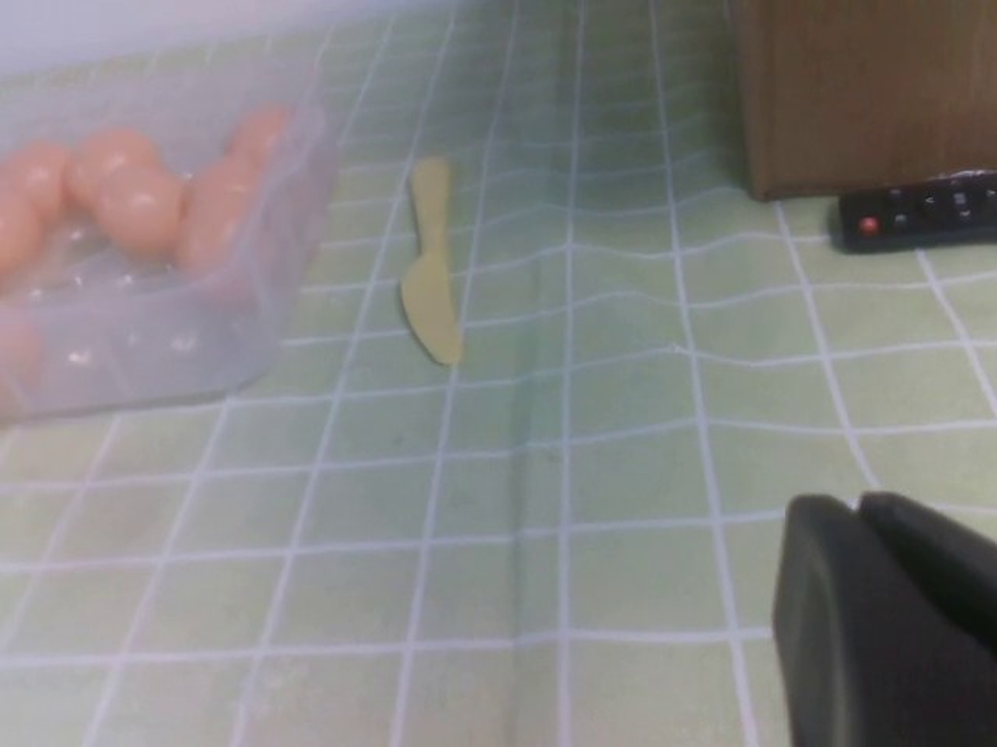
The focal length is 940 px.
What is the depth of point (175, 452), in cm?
37.1
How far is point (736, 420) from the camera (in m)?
0.32
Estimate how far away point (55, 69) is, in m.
0.77
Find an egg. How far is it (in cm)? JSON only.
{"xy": [105, 151], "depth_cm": 51.3}
